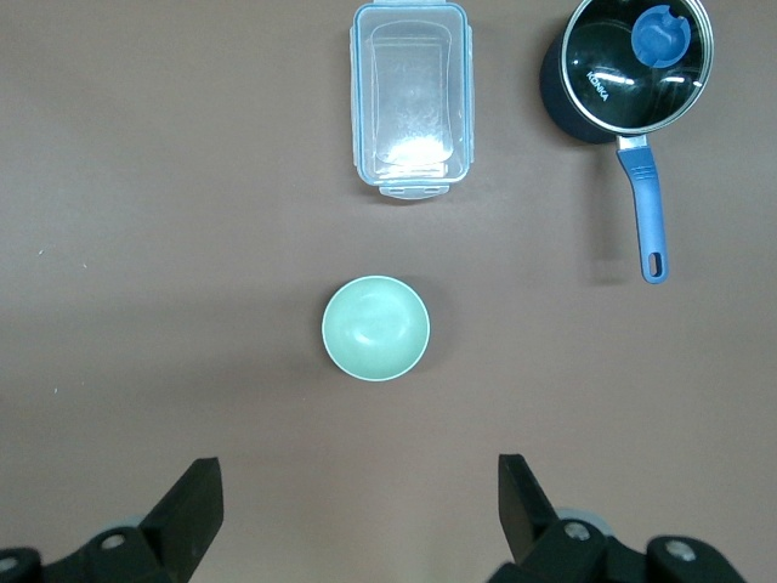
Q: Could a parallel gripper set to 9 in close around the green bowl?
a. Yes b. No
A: a
